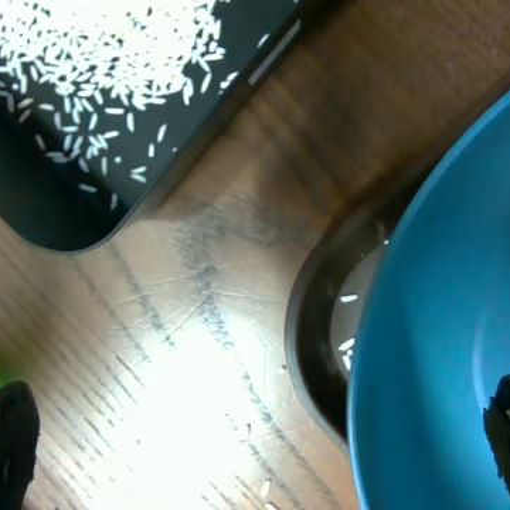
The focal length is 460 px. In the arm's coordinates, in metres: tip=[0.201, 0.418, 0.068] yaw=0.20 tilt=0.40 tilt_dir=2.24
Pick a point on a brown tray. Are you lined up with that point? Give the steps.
Brown tray: at (305, 333)
Spot straight below the gripper: (291, 340)
Gap right in the picture: about 0.005 m
Gap up in the picture: about 0.002 m
Picture right, in the arm's axes = (cos(yaw), sin(yaw)) = (cos(0.20), sin(0.20)) = (0.980, 0.199)
Picture up, in the arm's axes = (-sin(yaw), cos(yaw)) = (-0.199, 0.980)
Move = gap right * picture right + gap up * picture up = 0.005 * (0.980, 0.199) + 0.002 * (-0.199, 0.980) = (0.005, 0.003) m
Goal = tip + move = (0.201, 0.418) + (0.005, 0.003) = (0.206, 0.421) m
Length of the move = sqrt(0.005^2 + 0.003^2) = 0.006 m
Lined up (within 0.02 m)? 0.006 < 0.02, so yes
